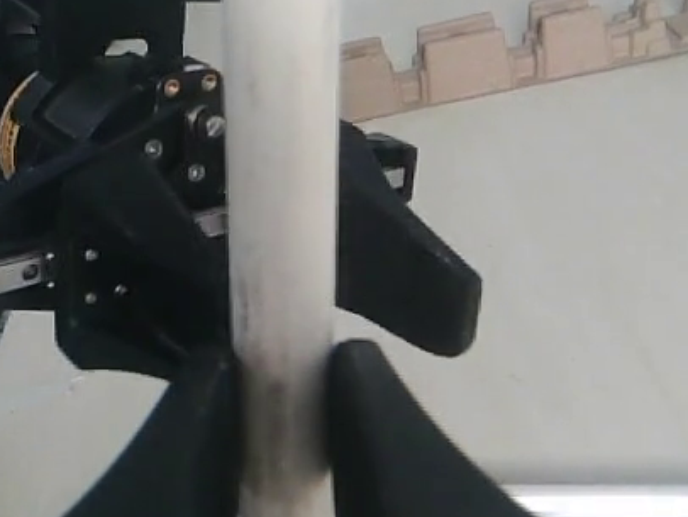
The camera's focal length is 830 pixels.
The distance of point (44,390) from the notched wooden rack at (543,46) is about 51.2 cm.
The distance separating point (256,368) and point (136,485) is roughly 2.5 cm.
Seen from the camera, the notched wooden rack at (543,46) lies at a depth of 75.9 cm.
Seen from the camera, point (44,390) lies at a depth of 55.2 cm.
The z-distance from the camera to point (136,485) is 8.2 cm.
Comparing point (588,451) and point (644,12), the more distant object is point (644,12).
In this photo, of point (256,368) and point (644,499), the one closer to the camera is point (256,368).
